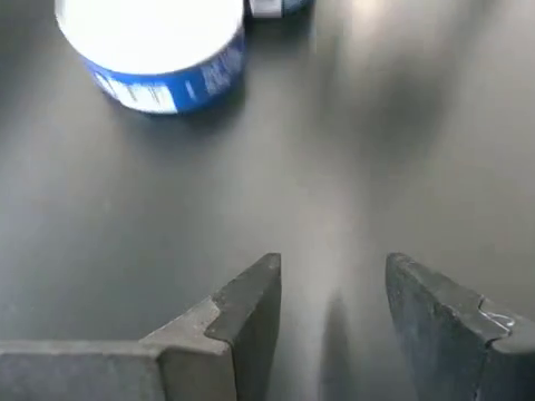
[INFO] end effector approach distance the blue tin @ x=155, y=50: 0.083m
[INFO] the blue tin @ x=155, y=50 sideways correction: Left by 0.078m
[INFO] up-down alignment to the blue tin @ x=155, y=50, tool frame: Up by 0.065m
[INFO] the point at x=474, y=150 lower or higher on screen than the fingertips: Higher
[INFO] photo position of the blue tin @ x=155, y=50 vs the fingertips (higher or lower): Higher
